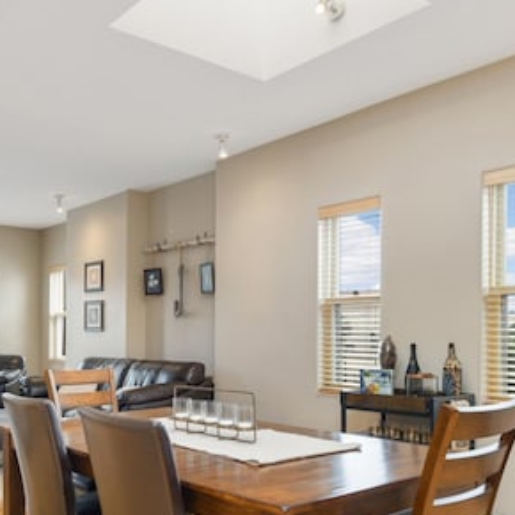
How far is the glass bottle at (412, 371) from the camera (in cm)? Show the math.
Edges: (411, 342), (413, 394)
Physical size ~ 32.7 cm
Size in the image = sqrt((413 - 411)**2 + (394 - 342)**2) = 52 px
Focal length ~ 630 px
Depth = focal length * physical size / size in the image = 630 * 32.7 / 52 = 396.2 cm
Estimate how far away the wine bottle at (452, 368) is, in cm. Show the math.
Edges: (452, 342), (452, 395)
Physical size ~ 32.5 cm
Size in the image = 395 - 342 = 53 px
Depth = focal length * physical size / size in the image = 630 * 32.5 / 53 = 386.3 cm
